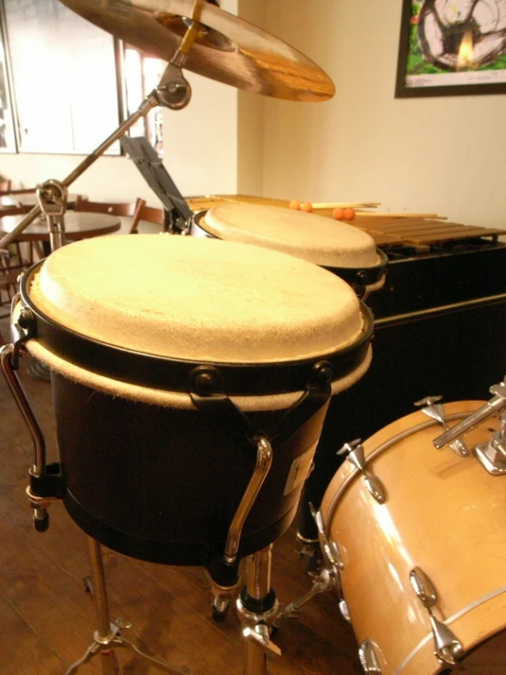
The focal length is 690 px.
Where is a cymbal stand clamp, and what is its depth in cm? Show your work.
Location: (173, 74)
Edges: (169, 108), (192, 21)
Span in the image = √((192 − 169)² + (108 − 21)²) = 90 px
Physical span ≈ 10.5 cm
Depth = focal length × physical span ÷ span in the image = 690 × 10.5 ÷ 90 = 80.5 cm
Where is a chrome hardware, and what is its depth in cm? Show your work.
Location: (248, 498)
Edges: (226, 562), (268, 440)
Span in the image = √((268 − 226)² + (562 − 440)²) = 129 px
Physical span ≈ 9.0 cm
Depth = focal length × physical span ÷ span in the image = 690 × 9.0 ÷ 129 = 48.1 cm
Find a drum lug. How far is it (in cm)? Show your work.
Location: (438, 627)
Edges: (414, 567), (454, 665)
Span in the image = √((454 − 414)² + (665 − 567)²) = 106 px
Physical span ≈ 9.0 cm
Depth = focal length × physical span ÷ span in the image = 690 × 9.0 ÷ 106 = 58.6 cm
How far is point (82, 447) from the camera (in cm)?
51.9
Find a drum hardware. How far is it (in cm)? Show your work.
Location: (247, 445)
Edges: (217, 616), (314, 364)
Span in the image = √((314 − 217)² + (616 − 364)²) = 270 px
Physical span ≈ 18.0 cm
Depth = focal length × physical span ÷ span in the image = 690 × 18.0 ÷ 270 = 46.0 cm
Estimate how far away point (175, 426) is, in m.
0.47
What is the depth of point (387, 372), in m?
1.03
